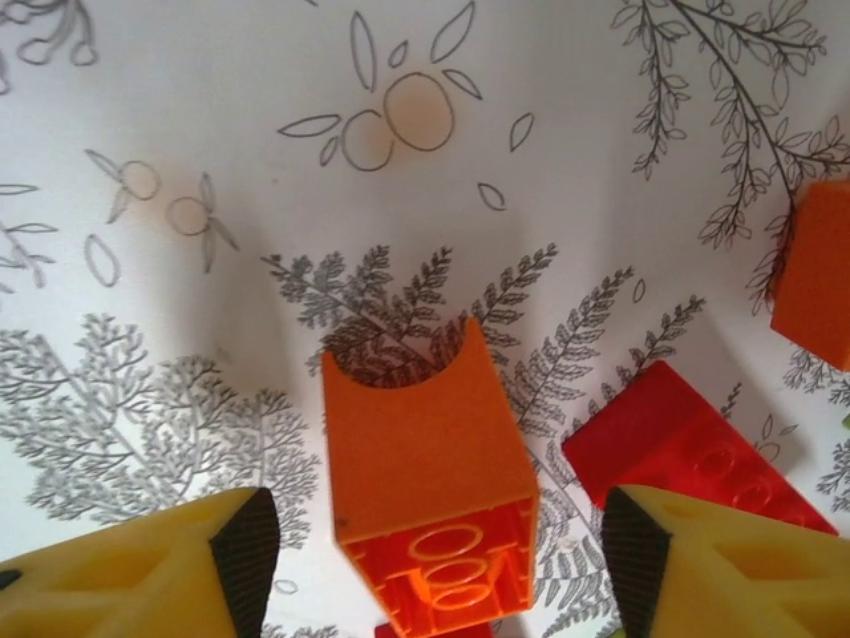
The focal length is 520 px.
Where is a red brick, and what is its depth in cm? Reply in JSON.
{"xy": [691, 459], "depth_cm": 10.6}
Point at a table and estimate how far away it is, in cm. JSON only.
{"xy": [199, 160], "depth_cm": 8.5}
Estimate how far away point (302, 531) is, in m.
0.12
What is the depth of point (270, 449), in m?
0.11
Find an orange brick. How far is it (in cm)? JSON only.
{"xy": [428, 479], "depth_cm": 8.2}
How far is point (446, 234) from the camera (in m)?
0.10
